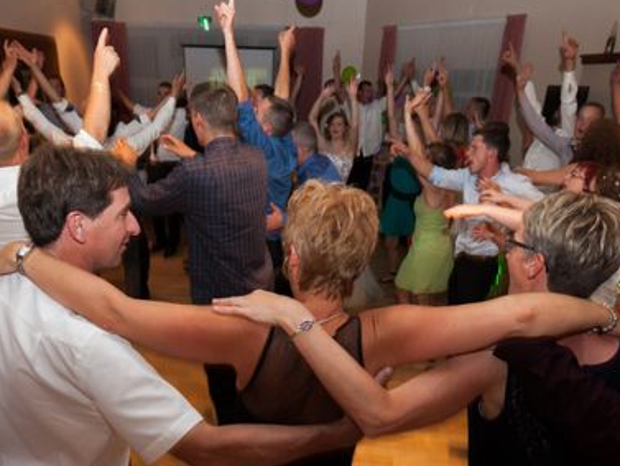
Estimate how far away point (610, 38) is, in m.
5.168
